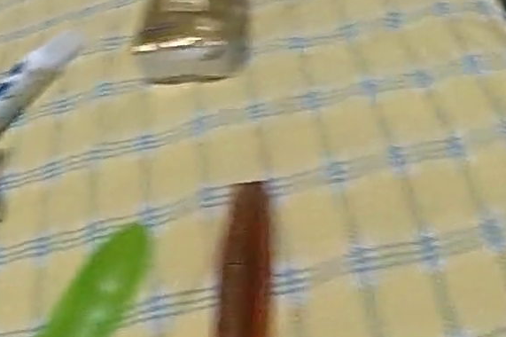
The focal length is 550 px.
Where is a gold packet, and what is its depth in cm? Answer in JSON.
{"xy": [192, 33], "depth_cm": 27.3}
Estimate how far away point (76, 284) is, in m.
0.23
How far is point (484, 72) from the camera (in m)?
0.26
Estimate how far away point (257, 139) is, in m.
0.26
